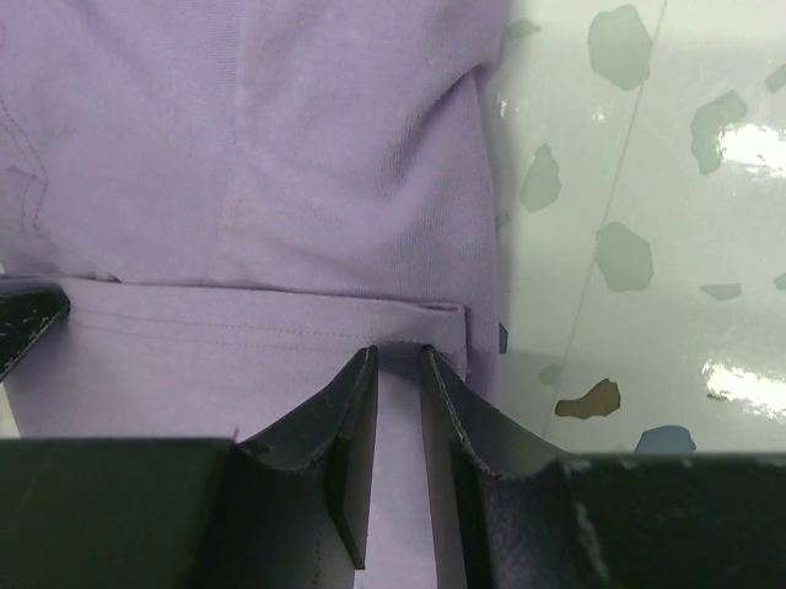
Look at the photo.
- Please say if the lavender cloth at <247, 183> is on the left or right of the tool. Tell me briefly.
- For the lavender cloth at <247, 183>, it's left.
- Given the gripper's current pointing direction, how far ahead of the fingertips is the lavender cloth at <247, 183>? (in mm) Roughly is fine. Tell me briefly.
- 50 millimeters or so.
